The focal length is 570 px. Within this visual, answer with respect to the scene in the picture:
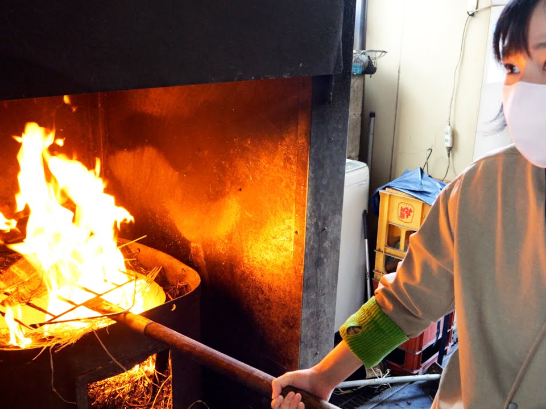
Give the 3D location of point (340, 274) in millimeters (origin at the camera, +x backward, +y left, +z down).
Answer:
(-4269, -507, 519)

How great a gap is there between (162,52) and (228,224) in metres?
0.98

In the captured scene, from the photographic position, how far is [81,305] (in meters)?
1.91

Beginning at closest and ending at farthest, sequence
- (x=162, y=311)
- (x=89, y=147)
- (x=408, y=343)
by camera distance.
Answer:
(x=162, y=311) → (x=89, y=147) → (x=408, y=343)

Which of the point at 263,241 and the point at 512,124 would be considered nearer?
the point at 512,124

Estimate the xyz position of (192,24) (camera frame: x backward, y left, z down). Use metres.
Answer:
(-1.36, 0.19, -0.43)

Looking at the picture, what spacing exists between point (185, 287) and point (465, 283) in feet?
4.39

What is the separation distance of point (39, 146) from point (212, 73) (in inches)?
48.8

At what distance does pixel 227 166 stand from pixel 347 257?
7.72ft

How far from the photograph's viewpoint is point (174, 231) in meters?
2.45

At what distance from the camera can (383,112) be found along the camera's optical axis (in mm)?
4929

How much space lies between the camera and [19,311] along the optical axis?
205 cm

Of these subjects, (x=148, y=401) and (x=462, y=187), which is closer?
(x=462, y=187)

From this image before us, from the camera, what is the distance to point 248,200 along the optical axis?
2.11 metres

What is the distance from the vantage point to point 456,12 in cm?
434

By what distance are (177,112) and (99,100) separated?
51cm

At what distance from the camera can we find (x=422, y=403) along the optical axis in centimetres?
372

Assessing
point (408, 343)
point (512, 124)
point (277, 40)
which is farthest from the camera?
point (408, 343)

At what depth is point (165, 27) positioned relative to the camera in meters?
1.31

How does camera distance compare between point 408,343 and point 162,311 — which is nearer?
point 162,311

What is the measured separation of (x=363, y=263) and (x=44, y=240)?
2.76 metres

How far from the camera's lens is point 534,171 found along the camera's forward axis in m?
1.16

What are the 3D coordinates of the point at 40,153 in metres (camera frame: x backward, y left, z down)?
(-2.37, 0.96, -0.21)
